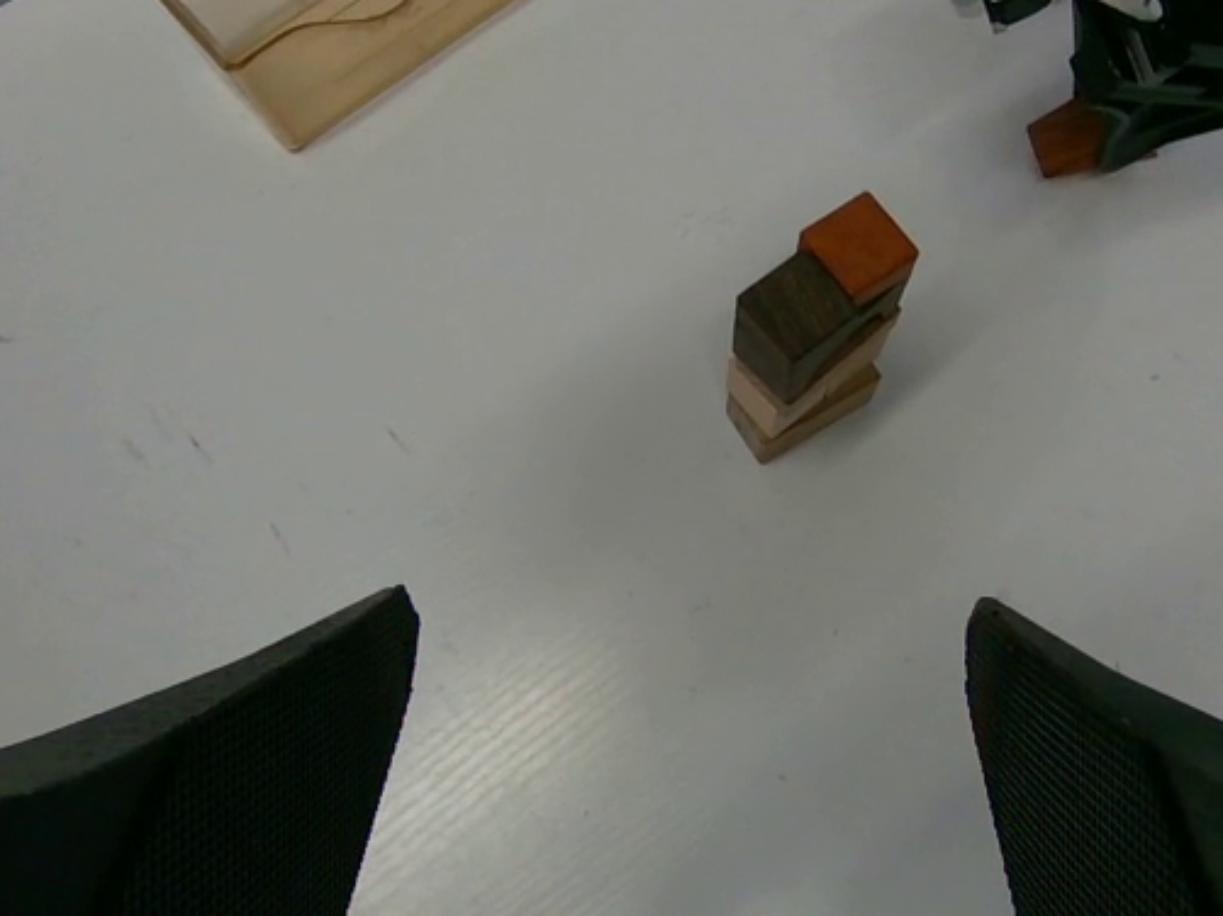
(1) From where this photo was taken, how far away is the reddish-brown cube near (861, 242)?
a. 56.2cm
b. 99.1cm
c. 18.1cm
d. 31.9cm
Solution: d
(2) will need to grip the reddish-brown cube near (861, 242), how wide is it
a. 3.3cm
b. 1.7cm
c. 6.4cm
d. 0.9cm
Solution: a
